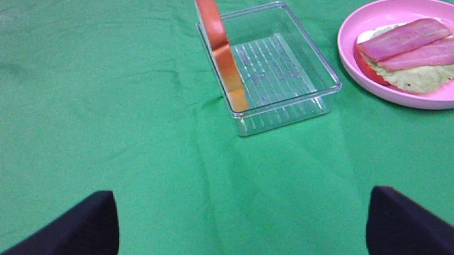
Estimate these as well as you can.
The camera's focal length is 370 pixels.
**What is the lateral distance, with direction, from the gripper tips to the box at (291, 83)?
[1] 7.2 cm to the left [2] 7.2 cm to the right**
2

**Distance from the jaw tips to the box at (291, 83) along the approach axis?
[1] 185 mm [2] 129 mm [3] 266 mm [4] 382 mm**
4

